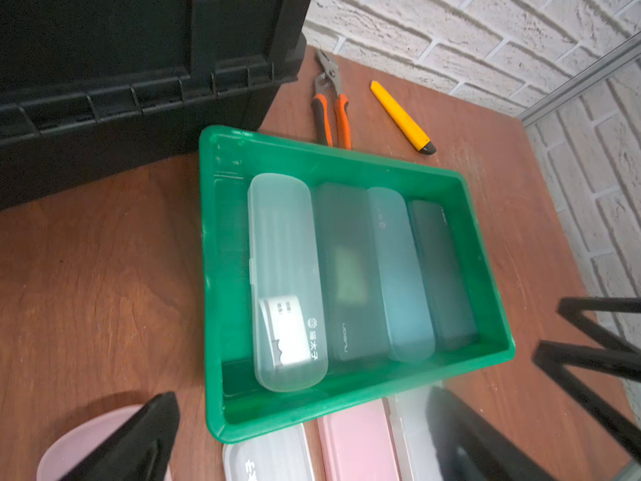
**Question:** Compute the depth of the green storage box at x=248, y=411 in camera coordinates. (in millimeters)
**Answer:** 212 millimeters

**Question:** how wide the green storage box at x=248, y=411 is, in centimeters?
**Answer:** 24.8 centimeters

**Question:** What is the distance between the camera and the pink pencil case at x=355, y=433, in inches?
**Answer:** 10.9 inches

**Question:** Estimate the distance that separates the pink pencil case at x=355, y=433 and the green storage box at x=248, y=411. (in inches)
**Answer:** 5.1 inches

